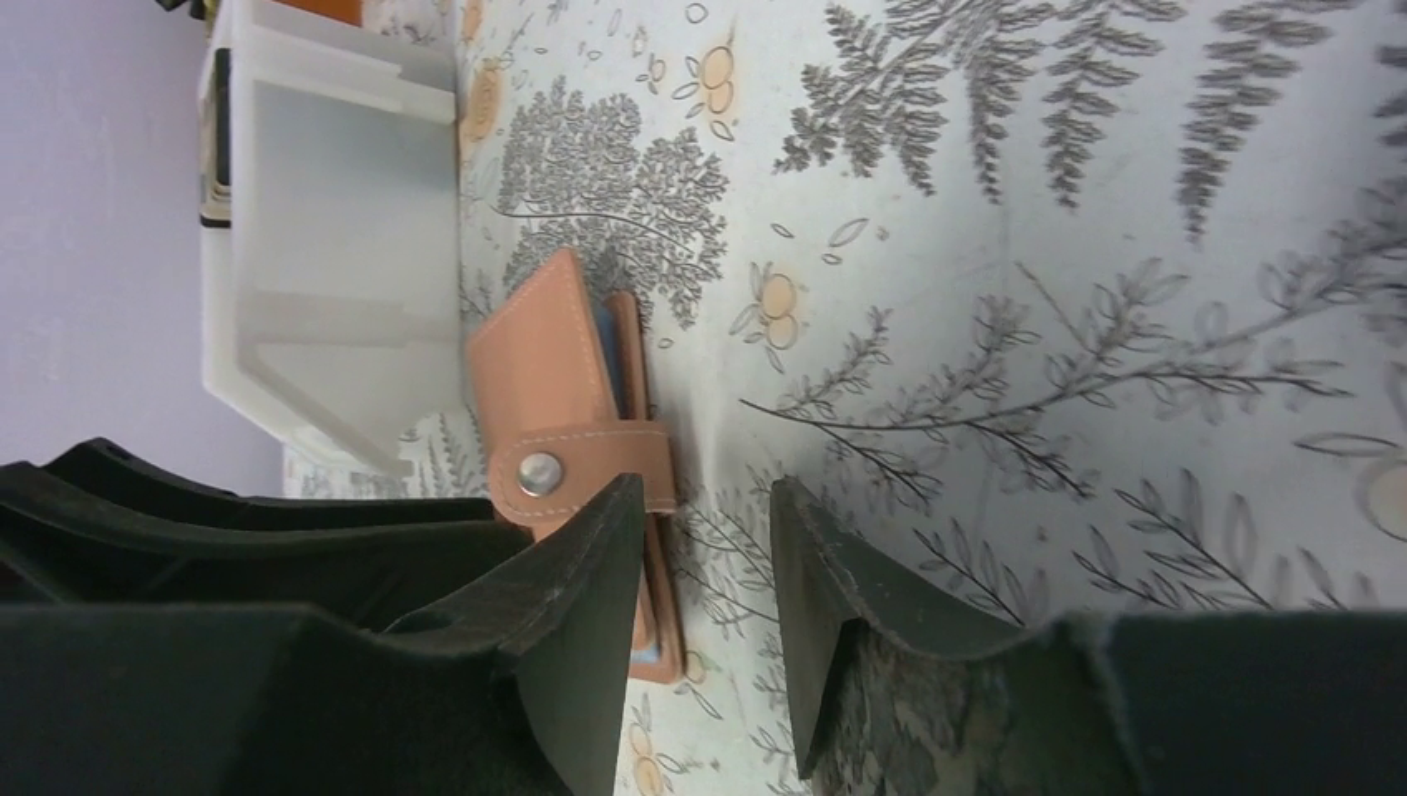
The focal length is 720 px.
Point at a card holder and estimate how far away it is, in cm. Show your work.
Location: (564, 443)
Edges: (490, 488), (668, 457)
Span in the image = sqrt((668 - 490)^2 + (488 - 457)^2) = 181 px
Physical span: about 4.3 cm
Distance from the camera = focal length * physical span / span in the image = 720 * 4.3 / 181 = 17.1 cm
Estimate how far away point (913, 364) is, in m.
0.130
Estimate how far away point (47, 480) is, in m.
0.158
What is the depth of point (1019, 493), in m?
0.115
